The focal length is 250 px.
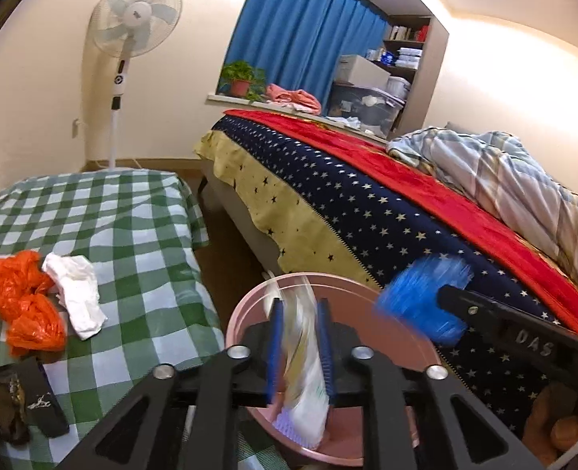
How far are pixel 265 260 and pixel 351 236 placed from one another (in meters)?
0.283

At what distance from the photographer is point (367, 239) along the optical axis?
1.154ft

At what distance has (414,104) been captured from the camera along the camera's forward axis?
208.0cm

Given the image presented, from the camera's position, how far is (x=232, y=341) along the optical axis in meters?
0.201

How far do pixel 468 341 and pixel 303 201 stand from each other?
14.32 inches

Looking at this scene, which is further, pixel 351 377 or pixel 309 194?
pixel 309 194

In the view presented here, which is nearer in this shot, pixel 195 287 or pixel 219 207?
pixel 195 287

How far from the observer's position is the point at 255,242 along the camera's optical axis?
0.647 metres

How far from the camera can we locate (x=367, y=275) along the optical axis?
0.349m

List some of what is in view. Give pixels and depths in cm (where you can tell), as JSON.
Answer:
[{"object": "blurred whitish crumpled wrapper", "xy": [301, 363]}, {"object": "green-and-white checked cloth desk", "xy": [141, 231], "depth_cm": 28.2}, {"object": "crumpled white tissue", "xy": [77, 295]}]

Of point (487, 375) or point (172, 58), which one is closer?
point (487, 375)

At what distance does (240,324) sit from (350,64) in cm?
252.1

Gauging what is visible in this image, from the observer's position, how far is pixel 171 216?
32.7cm

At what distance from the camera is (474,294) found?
122 millimetres

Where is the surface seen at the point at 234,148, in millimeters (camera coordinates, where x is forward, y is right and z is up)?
(755, -178, 282)

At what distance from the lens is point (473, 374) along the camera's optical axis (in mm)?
203

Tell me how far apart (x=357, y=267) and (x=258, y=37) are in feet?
7.327

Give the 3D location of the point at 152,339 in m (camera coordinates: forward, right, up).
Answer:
(0.166, -0.112, -0.083)
